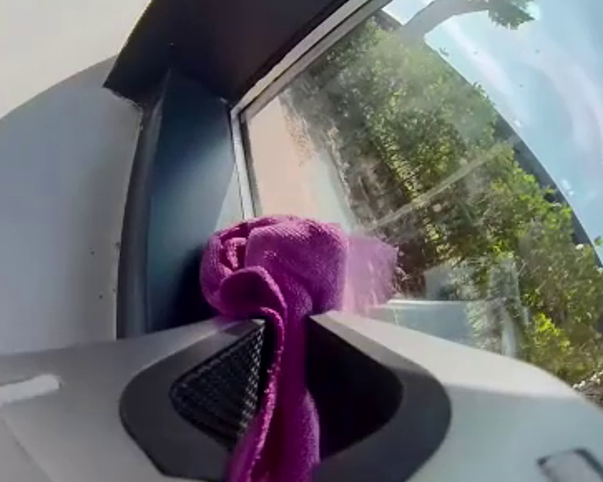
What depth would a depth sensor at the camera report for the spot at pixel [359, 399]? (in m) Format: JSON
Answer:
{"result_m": 0.086}
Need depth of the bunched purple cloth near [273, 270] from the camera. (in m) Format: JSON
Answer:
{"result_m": 0.113}
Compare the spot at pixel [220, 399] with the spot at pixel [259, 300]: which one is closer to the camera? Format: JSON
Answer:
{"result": "spot at pixel [220, 399]"}
